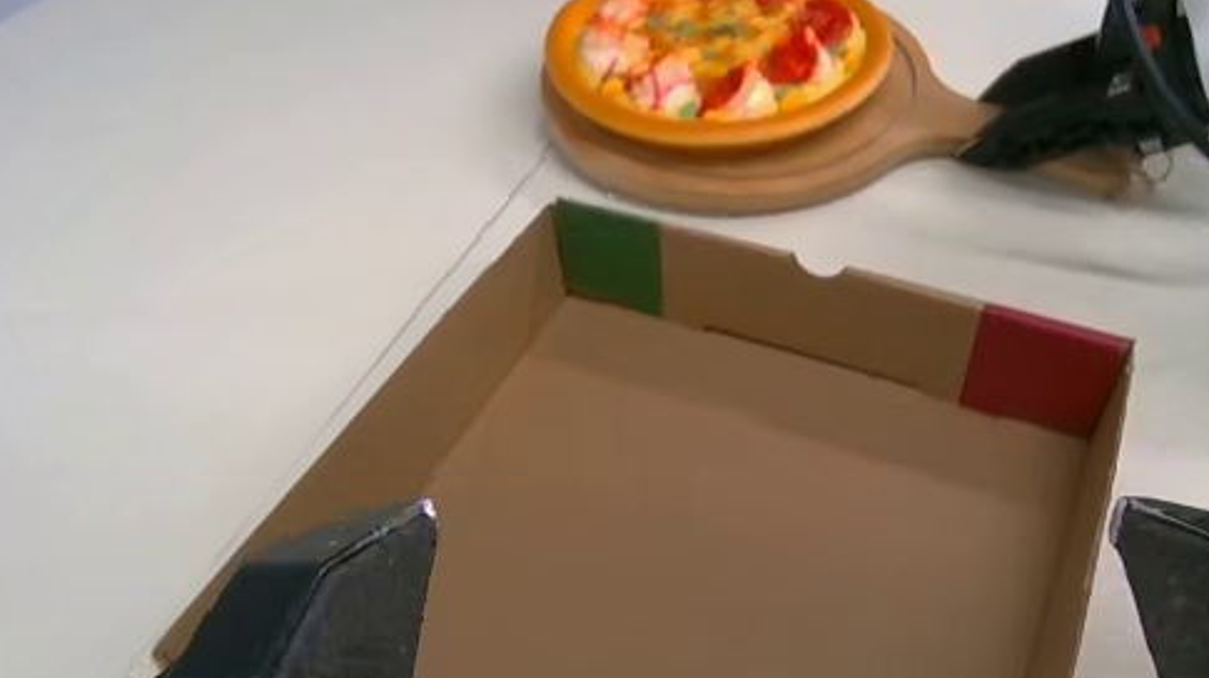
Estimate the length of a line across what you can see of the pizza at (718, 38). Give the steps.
Real size ~ 13.4 cm
Endpoints: (581, 27), (867, 50)
Size in pixels = sqrt((867 - 581)**2 + (50 - 27)**2) = 287 px
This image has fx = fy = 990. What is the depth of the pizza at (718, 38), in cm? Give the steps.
Distance = focal length * real size / size in pixels = 990 * 13.4 / 287 = 46.2 cm
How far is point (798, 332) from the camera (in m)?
0.360
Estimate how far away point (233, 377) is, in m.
0.383
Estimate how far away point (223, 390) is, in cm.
37.9
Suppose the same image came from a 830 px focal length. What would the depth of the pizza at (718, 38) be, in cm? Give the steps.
Distance = focal length * real size / size in pixels = 830 * 13.4 / 287 = 38.8 cm
